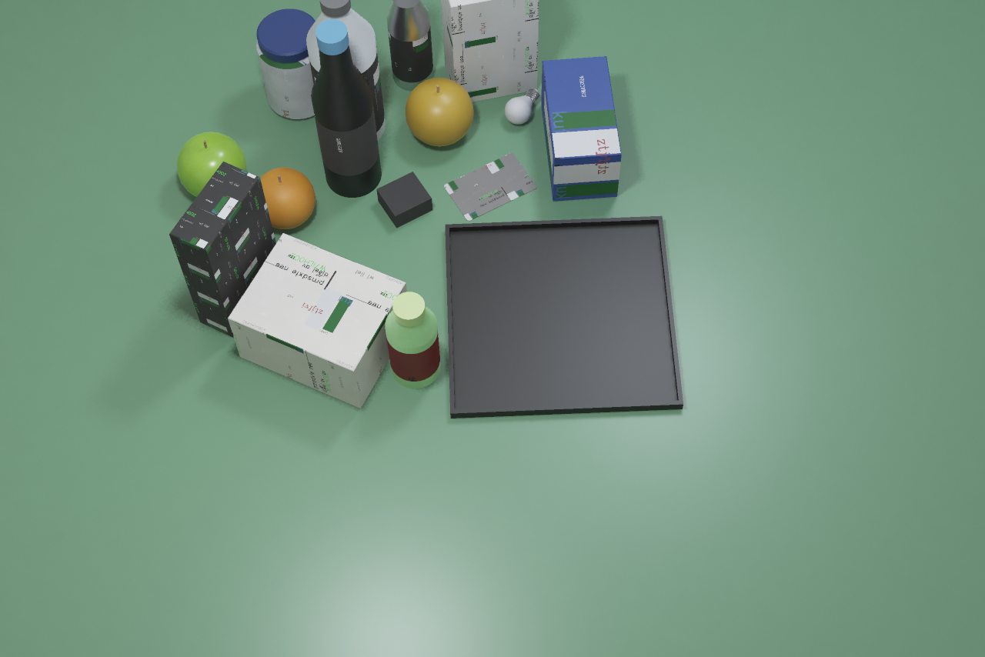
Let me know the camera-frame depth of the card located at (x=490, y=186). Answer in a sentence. The distance between the lens and the card located at (x=490, y=186) is 163 cm.
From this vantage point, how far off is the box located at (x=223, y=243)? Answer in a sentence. The depth at the box located at (x=223, y=243) is 143 cm.
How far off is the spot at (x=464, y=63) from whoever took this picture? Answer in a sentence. The camera's distance to the spot at (x=464, y=63) comes out to 163 cm.
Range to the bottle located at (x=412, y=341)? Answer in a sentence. The depth of the bottle located at (x=412, y=341) is 143 cm.
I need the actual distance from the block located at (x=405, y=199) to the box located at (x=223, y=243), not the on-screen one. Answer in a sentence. The 3D distance between the block located at (x=405, y=199) and the box located at (x=223, y=243) comes to 24 cm.
